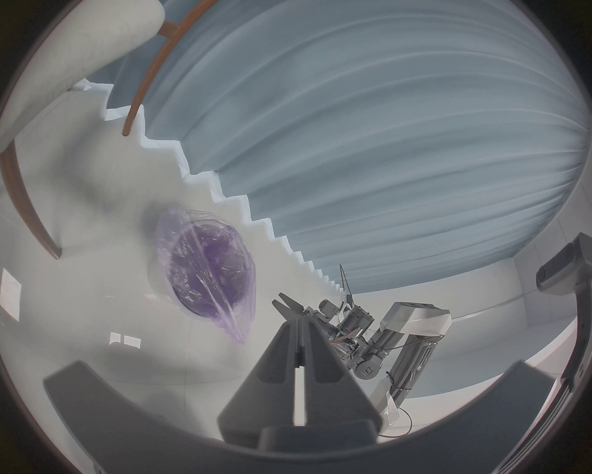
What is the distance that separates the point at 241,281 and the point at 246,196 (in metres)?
0.52

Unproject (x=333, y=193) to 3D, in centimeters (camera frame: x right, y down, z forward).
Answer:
(14.5, -17.2, 61.5)

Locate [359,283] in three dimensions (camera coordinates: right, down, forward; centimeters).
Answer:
(74.4, 55.9, 180.0)

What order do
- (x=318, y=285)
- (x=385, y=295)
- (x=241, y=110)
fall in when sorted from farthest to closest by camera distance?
(x=385, y=295) → (x=318, y=285) → (x=241, y=110)

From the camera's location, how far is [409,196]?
0.64 m

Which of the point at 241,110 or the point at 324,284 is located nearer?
the point at 241,110

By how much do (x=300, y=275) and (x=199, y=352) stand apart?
860mm

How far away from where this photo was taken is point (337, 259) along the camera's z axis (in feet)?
4.09

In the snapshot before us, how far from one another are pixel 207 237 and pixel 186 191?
0.31m

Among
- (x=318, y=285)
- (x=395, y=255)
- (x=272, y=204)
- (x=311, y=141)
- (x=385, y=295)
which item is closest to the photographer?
(x=311, y=141)

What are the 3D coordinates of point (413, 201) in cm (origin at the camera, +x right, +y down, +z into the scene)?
(54.3, -16.5, 63.5)

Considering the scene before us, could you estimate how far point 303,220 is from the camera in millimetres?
859

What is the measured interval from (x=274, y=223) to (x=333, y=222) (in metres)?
0.34

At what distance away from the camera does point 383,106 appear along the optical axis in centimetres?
34.3

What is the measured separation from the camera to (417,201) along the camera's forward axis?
2.060 feet

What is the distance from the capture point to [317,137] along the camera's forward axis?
44.4 centimetres

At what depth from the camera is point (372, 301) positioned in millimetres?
2085

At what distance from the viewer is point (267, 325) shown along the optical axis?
2.515 ft

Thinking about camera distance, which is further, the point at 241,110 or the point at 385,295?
the point at 385,295

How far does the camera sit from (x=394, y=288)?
1994mm

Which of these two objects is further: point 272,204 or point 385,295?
point 385,295

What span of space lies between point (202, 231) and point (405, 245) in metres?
1.19

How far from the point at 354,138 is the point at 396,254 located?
3.390ft
